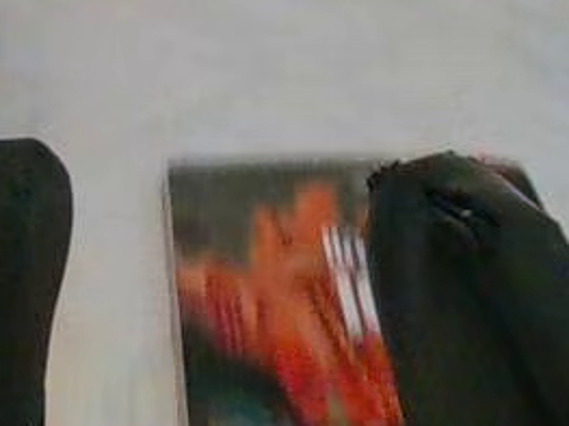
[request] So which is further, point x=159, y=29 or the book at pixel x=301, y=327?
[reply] Point x=159, y=29
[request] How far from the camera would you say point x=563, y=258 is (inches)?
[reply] 3.1in
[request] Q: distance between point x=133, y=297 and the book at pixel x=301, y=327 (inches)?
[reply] 2.4in
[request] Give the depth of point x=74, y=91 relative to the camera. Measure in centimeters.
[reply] 38.4cm
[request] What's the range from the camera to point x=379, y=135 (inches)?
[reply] 15.9in
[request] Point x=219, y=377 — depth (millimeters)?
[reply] 280mm
